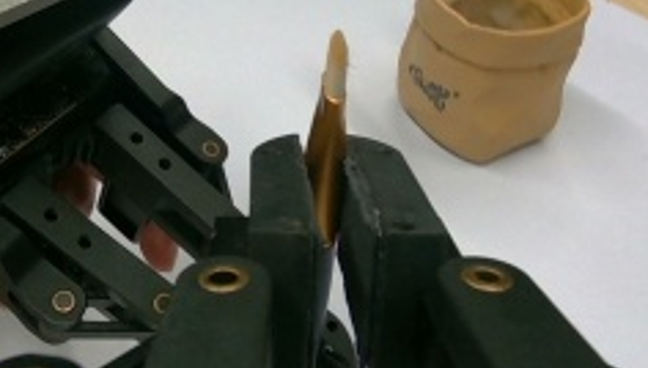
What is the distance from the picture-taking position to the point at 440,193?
292 millimetres

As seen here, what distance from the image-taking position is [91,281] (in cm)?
14.1

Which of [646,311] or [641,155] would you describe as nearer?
[646,311]

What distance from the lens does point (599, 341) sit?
236 mm

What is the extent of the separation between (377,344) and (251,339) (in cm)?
2.6

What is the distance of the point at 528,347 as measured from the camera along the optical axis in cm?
6.3

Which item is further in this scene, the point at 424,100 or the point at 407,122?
the point at 407,122

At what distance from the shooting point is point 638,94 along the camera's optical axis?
1.126 feet

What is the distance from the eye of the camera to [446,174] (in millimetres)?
302

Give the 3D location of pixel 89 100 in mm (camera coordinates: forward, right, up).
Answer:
(157, -64, 23)

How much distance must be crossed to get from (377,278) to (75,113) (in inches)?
4.24

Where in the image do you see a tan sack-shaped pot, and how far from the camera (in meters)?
(492,56), 0.260 meters

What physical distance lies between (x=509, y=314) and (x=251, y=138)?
0.871ft

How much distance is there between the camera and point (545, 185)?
296 mm

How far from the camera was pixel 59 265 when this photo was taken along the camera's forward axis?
14.0 centimetres

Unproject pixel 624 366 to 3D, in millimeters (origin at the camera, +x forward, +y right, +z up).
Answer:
(229, 108, -66)

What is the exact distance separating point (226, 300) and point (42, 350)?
0.658ft
